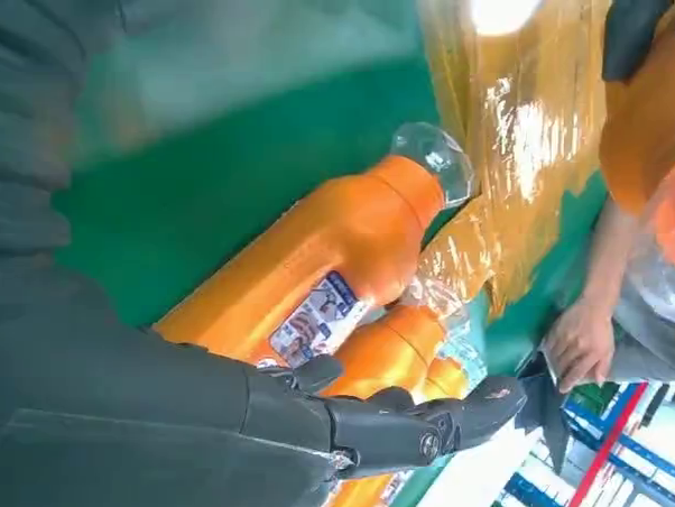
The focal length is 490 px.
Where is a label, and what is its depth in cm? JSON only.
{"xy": [315, 330], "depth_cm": 23.5}
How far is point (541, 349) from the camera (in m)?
0.867
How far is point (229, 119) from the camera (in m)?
0.232
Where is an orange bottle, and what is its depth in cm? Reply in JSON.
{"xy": [279, 305], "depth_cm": 22.1}
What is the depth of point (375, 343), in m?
0.344
